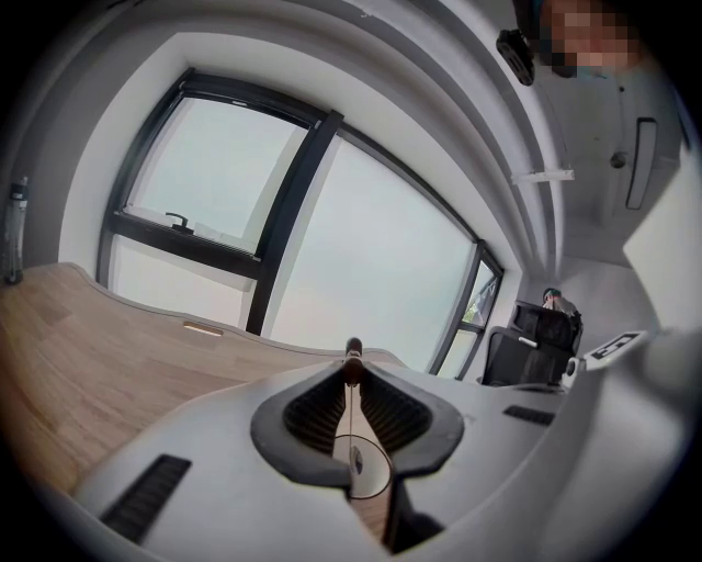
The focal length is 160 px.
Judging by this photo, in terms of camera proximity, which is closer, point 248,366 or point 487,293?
point 248,366

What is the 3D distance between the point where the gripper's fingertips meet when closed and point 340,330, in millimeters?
949

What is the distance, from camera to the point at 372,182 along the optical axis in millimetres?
924

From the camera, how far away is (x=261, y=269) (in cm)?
67.3

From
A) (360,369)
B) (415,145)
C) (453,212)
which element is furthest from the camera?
(453,212)

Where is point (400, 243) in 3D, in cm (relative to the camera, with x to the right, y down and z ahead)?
(33.8, -25.3, 108.7)

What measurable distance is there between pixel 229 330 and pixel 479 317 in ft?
8.649

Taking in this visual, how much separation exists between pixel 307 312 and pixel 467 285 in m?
1.523

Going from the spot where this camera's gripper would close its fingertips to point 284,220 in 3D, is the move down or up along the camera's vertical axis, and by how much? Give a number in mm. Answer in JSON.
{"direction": "up", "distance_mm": 316}

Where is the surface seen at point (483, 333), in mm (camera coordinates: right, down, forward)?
(1796, 722, 1854)

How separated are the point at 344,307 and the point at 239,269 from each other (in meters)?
0.612

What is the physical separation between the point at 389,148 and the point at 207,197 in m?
1.026

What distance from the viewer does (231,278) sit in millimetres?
679

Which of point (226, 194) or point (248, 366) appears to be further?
point (226, 194)

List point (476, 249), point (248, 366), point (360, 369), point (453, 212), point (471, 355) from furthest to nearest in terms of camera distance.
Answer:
point (471, 355) → point (476, 249) → point (453, 212) → point (248, 366) → point (360, 369)

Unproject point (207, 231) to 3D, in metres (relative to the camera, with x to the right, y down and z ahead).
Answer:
(-0.675, -0.232, 0.621)

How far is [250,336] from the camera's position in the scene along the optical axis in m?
0.430

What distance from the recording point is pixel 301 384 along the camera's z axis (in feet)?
0.220

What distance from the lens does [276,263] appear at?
694 millimetres

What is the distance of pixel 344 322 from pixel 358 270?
1.091 feet

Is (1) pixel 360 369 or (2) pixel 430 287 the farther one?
(2) pixel 430 287

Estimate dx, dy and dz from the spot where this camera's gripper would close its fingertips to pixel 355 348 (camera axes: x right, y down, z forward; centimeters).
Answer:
(-0.5, -0.4, 0.4)

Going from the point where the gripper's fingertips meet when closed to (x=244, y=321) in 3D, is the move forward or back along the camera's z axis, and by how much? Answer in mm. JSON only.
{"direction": "forward", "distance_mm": 586}

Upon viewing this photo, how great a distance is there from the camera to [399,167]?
91.7 centimetres

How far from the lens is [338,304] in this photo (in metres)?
0.977

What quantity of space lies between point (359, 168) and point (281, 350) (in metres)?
1.001

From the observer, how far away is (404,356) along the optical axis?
1332 mm
